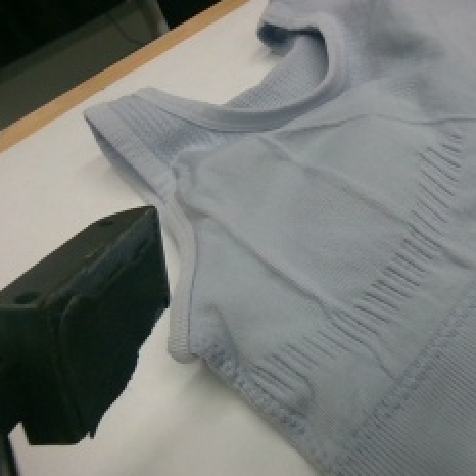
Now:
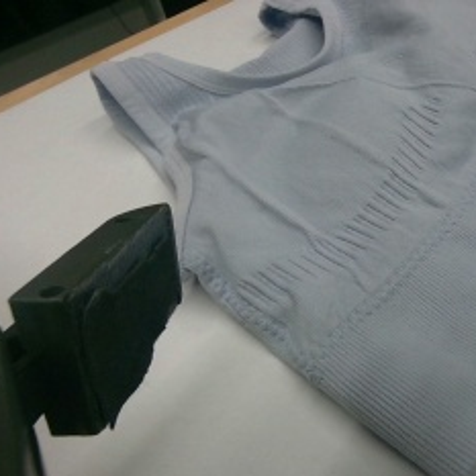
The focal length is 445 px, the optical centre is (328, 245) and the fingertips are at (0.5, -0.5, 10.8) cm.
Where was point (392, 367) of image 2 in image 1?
out of view
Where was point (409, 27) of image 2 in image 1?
[420, 50]
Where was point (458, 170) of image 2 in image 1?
out of view
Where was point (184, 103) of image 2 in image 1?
[184, 142]
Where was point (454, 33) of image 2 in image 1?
[470, 54]
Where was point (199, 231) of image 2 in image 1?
[204, 308]
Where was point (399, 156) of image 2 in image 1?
[419, 207]
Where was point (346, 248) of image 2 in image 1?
[367, 321]
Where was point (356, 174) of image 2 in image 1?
[373, 232]
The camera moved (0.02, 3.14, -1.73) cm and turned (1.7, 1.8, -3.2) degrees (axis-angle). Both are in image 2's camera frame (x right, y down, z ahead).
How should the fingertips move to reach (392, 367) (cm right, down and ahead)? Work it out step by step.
In image 1: out of view, so can't triangulate
Depth ≈ 14.9 cm
Right of the camera = (x - centre x) × depth / focal length = (392 - 328) × 14.9 / 445 = 2.1 cm
Down from the camera = (y - centre y) × depth / focal length = (367 - 245) × 14.9 / 445 = 4.1 cm
Offset = (right, down, depth) - fingertips = (2.1, 4.1, 14.9) - (0.5, -0.5, 10.8) = (1.6, 4.6, 4.1) cm
Between the fingers? no
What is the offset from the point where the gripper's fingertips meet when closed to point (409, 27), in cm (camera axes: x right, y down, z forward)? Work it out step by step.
In image 1: (420, 50)
Lens distortion: small
Without the rotation = (420, 50) rotated by (-1.7, -1.8, 3.2) degrees = (415, 72)
Disparity in y = 72 - 27 = 45 px
Pixels from centre = 72 - 245 = -173 px
Depth = (focal length × move down - pixels from centre × move ahead) / disparity = (445 × 3.14 - (-173) × (-1.73)) / 45 = (1397.3 - 299.29) / 45 = 1098.01 / 45 = 24.4 cm
Right of the camera = (x - centre x) × depth / focal length = (409 - 328) × 24.4 / 445 = 4.4 cm
Down from the camera = (y - centre y) × depth / focal length = (27 - 245) × 24.4 / 445 = -12.0 cm
Offset = (right, down, depth) - fingertips = (4.4, -12.0, 24.4) - (0.5, -0.5, 10.8) = (3.9, -11.5, 13.6) cm
Between the fingers? no
